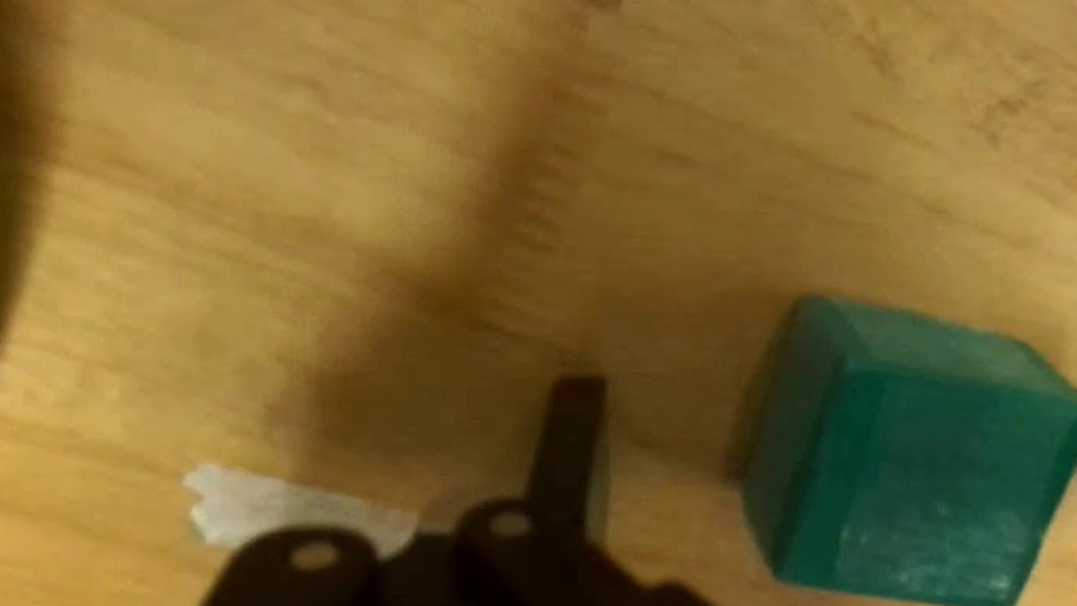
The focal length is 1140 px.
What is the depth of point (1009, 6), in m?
0.146
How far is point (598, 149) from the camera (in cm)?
14.7
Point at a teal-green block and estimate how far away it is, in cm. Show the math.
Location: (924, 425)
Endpoints: (759, 424), (1060, 499)
Size in pixels = √((1060 − 759)² + (499 − 424)²) = 310 px
Physical size ≈ 4.1 cm
Depth = focal length × physical size / size in pixels = 1140 × 4.1 / 310 = 15.1 cm
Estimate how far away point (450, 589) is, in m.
0.115
